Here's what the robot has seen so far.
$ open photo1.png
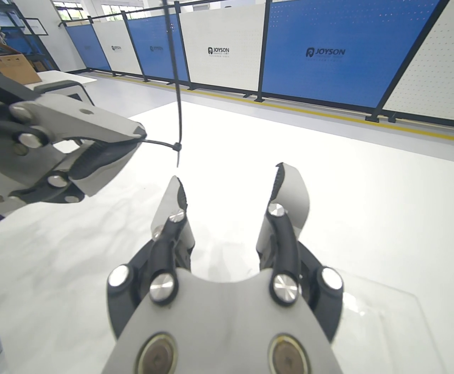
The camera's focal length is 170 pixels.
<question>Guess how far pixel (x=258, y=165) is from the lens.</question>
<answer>Depth: 33.1 cm.</answer>
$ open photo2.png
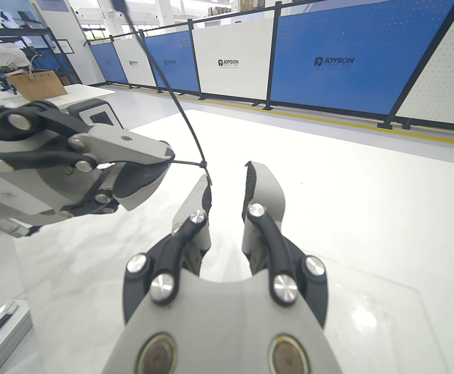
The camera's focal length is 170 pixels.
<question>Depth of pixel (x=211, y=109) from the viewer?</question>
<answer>About 237.5 cm from the camera.</answer>
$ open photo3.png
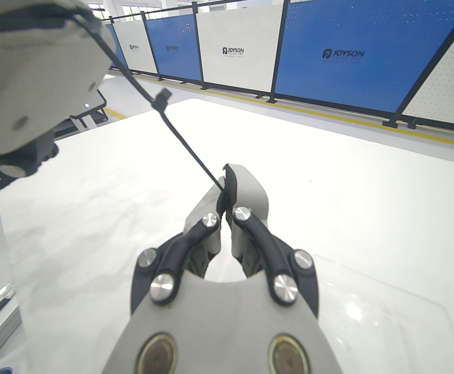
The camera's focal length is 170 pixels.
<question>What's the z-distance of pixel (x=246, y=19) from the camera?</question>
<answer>192.7 cm or so.</answer>
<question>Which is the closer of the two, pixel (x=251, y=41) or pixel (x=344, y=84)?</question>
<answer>Pixel (x=344, y=84), by the look of it.</answer>
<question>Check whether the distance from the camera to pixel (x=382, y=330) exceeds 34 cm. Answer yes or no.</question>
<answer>no</answer>
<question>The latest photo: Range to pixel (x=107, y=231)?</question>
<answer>It's 21.9 cm away.</answer>
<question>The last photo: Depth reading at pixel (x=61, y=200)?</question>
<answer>I'd say 25.9 cm.</answer>
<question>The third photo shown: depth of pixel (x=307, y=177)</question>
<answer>That's 29.4 cm.</answer>
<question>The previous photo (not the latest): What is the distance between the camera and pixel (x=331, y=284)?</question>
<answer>Its depth is about 17.7 cm.</answer>
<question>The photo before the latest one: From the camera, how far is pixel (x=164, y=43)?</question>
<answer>Close to 261.2 cm.</answer>
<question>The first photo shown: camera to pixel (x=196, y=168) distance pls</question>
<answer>Maybe 32.6 cm.</answer>
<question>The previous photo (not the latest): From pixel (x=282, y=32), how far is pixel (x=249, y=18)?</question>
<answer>I'd say 45.8 cm.</answer>
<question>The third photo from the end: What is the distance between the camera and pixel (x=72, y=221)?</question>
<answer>About 23.9 cm from the camera.</answer>
